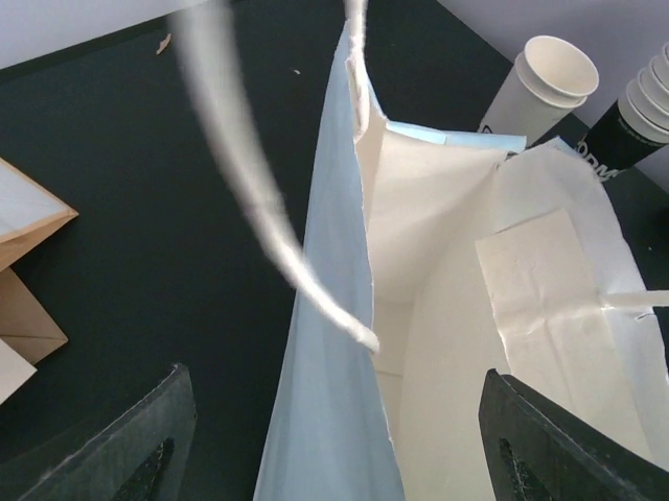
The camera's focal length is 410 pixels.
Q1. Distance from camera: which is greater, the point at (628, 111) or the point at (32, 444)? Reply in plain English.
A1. The point at (628, 111) is the more distant one.

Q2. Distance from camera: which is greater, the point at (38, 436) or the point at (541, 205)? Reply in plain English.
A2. The point at (38, 436) is the more distant one.

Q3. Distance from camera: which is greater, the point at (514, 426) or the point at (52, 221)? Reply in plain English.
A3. The point at (52, 221) is the more distant one.

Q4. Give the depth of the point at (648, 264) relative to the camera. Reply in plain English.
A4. 50.5 centimetres.

